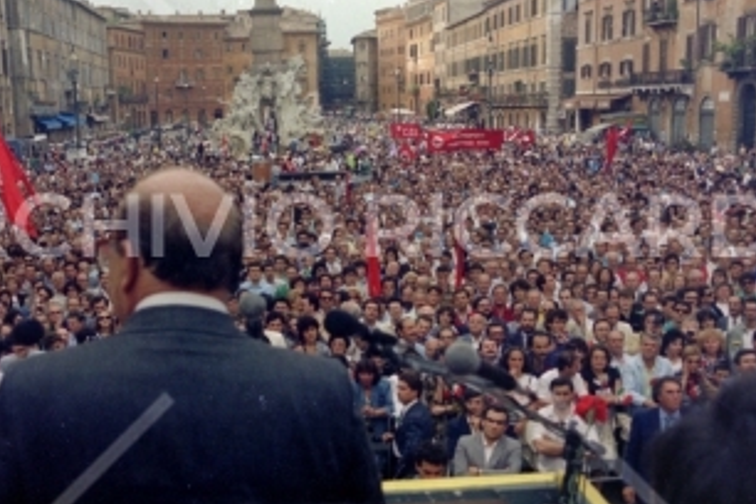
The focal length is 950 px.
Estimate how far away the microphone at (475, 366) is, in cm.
238.7
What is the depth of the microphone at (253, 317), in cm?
298.8
